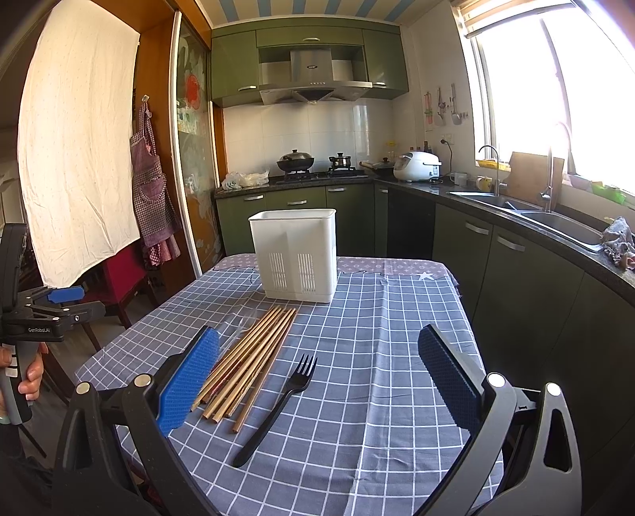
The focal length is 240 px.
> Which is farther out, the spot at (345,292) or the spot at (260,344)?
the spot at (345,292)
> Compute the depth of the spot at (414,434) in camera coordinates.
approximately 7.4 inches
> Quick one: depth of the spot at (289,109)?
approximately 80.0 inches
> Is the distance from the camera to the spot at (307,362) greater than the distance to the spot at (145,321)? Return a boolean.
false
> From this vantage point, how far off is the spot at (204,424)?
approximately 8.3 inches
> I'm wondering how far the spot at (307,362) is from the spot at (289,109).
approximately 93.3 inches
